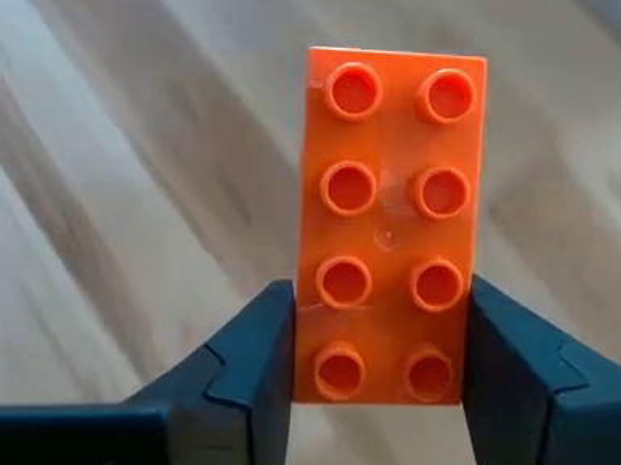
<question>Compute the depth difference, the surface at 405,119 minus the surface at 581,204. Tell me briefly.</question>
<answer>About -10.0 centimetres.</answer>
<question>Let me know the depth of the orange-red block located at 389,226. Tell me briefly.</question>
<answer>The depth is 8.8 centimetres.</answer>
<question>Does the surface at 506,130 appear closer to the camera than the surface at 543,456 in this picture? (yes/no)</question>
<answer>No</answer>
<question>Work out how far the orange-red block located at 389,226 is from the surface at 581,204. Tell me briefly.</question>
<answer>Approximately 13.2 centimetres.</answer>
